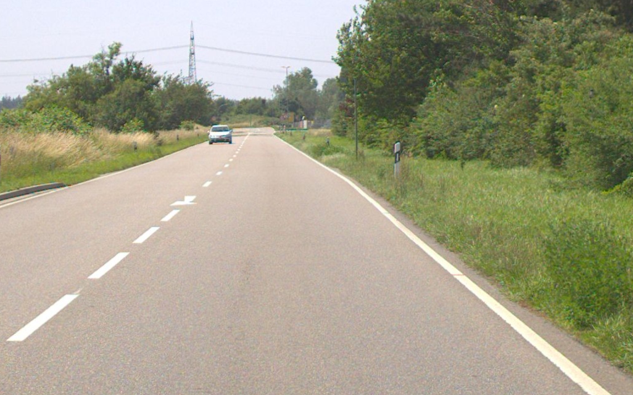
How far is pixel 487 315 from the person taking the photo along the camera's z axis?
1644 cm

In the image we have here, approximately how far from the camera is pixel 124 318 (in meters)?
16.4

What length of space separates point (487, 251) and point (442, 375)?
10.9 meters

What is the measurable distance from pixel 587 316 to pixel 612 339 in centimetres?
128

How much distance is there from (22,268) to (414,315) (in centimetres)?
676

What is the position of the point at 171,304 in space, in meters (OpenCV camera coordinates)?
(-1.20, 0.89, 17.58)

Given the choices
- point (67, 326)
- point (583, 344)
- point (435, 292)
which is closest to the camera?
point (583, 344)

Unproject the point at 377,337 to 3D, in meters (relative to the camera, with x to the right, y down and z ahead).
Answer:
(0.42, 0.98, 14.80)

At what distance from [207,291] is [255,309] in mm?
1932

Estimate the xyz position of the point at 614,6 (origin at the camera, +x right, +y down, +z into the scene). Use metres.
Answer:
(10.47, -6.69, 74.26)

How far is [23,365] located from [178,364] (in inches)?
38.1

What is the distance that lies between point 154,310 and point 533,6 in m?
59.2

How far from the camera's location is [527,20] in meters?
74.9

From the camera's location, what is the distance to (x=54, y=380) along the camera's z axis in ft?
40.8

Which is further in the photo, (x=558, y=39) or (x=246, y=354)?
(x=558, y=39)

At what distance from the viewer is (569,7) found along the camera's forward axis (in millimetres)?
71084

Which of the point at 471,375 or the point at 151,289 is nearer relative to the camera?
the point at 471,375

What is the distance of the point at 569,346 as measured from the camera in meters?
14.2

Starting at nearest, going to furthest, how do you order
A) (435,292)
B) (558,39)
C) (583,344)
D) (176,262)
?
(583,344) < (435,292) < (176,262) < (558,39)

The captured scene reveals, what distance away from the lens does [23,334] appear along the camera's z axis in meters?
15.1

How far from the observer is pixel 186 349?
1415 cm

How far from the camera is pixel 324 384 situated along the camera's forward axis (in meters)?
12.2

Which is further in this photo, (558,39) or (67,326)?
(558,39)
